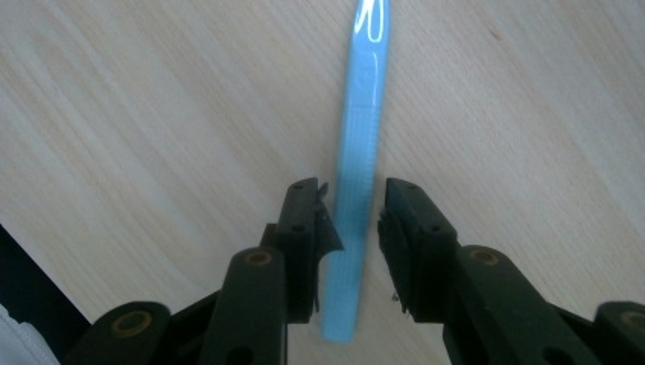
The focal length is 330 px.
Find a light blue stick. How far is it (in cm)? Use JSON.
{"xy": [370, 37], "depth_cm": 10.8}
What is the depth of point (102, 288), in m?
0.138
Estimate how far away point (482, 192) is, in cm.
11.7
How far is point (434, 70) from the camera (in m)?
0.111
